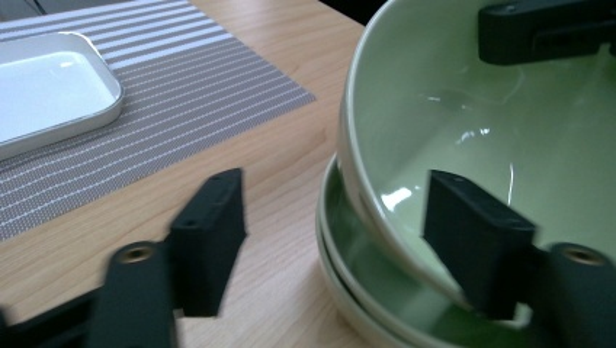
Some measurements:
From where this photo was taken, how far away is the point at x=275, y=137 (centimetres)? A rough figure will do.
~28 cm

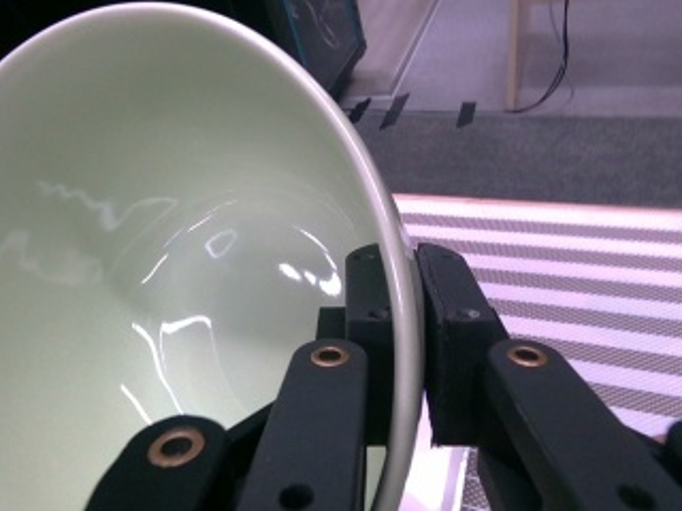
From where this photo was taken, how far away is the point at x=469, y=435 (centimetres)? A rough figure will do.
~7 cm

